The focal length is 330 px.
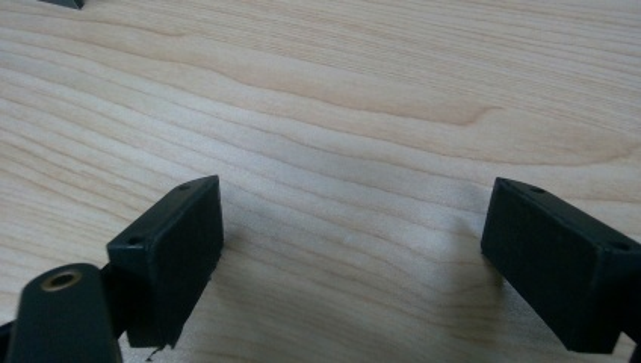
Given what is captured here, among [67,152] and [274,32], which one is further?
[274,32]

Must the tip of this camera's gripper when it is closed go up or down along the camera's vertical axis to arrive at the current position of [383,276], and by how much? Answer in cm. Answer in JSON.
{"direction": "down", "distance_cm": 2.2}

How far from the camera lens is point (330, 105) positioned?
12.7cm

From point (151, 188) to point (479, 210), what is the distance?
0.360 ft

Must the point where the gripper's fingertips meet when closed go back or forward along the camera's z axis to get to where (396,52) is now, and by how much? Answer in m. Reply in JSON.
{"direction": "forward", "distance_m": 0.028}

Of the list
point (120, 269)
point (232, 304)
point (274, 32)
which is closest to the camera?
point (120, 269)

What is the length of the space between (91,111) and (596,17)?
0.726 ft

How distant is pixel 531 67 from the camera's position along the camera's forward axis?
13.5 centimetres

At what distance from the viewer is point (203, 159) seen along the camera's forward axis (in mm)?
116

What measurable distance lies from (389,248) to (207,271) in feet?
0.176

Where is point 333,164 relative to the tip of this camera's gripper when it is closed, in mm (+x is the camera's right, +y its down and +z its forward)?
(-4, -12, 2)

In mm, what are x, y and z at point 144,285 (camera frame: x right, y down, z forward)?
(-33, 20, 61)

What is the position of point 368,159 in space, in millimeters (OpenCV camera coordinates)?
(17, -8, 116)

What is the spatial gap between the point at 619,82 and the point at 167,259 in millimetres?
174

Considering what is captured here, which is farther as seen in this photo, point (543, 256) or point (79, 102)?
point (79, 102)

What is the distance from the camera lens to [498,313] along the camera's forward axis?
93 mm

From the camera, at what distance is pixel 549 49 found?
140mm

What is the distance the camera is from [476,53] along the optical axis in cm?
13.9

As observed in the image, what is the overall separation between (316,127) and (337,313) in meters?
0.065

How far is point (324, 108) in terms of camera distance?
0.126 m

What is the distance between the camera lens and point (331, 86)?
13.1cm

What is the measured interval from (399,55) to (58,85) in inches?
5.55

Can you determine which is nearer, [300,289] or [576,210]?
[576,210]

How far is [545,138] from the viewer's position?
120 mm

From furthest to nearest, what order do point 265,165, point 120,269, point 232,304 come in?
point 265,165, point 232,304, point 120,269

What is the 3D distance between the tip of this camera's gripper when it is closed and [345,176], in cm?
0.8

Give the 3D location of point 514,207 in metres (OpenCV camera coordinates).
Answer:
(0.047, 0.006, 0.078)
